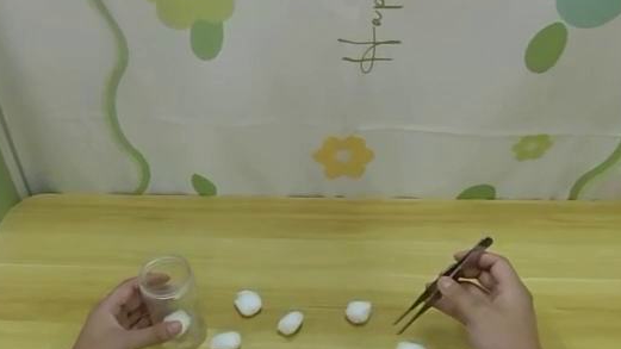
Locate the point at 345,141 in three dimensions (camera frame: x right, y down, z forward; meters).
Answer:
(0.045, -0.048, 0.737)

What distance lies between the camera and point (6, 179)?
30.22 inches

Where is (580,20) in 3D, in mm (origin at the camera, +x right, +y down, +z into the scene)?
(286, -183, 616)

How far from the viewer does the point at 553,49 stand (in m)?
0.640

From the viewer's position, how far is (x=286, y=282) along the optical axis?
0.673 metres

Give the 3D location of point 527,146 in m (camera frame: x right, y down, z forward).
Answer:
(0.275, -0.041, 0.740)

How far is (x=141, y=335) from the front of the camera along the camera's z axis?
53.0 cm

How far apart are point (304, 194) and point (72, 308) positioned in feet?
1.143

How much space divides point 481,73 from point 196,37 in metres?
0.336

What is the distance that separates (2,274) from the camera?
67.0 centimetres

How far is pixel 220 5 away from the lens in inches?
23.65

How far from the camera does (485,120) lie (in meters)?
0.713

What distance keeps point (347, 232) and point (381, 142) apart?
0.139 meters

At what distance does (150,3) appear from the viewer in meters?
0.601

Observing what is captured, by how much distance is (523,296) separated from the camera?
52.0 cm

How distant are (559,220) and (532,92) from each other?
204mm
